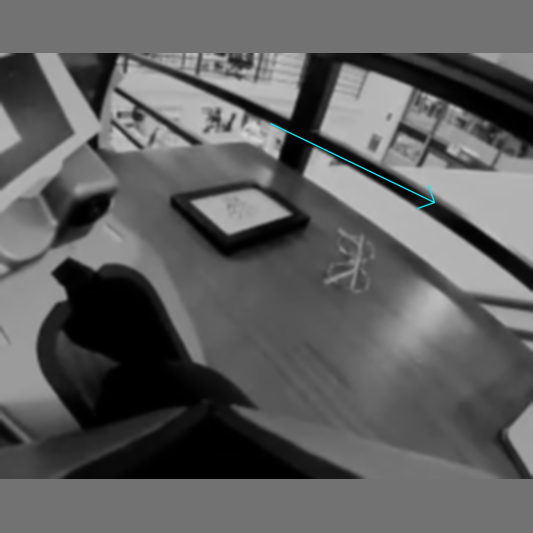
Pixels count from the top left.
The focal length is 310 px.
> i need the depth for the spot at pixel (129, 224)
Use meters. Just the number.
0.330
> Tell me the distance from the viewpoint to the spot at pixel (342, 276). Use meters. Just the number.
0.365
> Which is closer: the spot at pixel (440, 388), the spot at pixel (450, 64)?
spot at pixel (440, 388)
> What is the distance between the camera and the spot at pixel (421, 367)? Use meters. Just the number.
0.296
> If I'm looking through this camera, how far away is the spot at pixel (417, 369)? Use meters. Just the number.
0.292
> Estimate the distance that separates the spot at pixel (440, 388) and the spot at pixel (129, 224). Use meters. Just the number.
0.366
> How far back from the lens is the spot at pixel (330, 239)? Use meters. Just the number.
0.425
